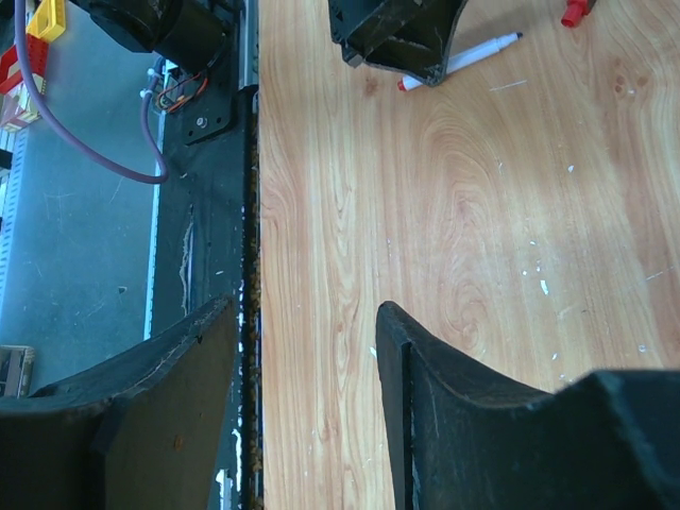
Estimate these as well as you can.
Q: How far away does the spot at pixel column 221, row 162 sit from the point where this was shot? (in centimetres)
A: Around 43.0 cm.
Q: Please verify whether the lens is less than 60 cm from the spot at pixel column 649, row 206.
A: Yes.
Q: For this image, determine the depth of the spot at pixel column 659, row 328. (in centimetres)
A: Around 23.0 cm.
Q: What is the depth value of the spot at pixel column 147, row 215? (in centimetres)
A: Around 47.6 cm.
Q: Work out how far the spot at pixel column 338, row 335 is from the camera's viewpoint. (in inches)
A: Around 12.9 in.
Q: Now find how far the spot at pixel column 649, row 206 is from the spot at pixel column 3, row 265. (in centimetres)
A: Around 77.0 cm.
